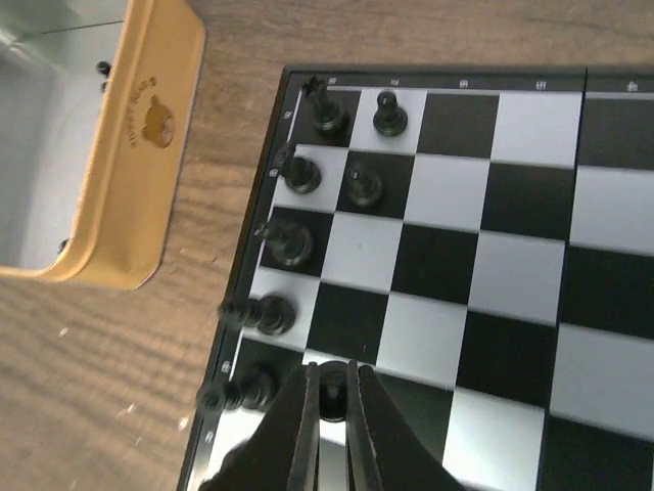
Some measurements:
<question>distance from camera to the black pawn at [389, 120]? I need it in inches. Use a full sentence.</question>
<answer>The camera is separated from the black pawn at [389, 120] by 6.9 in.</answer>
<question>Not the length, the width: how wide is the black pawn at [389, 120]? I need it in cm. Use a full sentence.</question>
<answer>Side to side, the width of the black pawn at [389, 120] is about 1.4 cm.</answer>
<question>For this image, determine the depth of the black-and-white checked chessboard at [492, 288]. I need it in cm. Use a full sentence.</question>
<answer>From the viewpoint of this photo, the black-and-white checked chessboard at [492, 288] is 15.7 cm away.</answer>
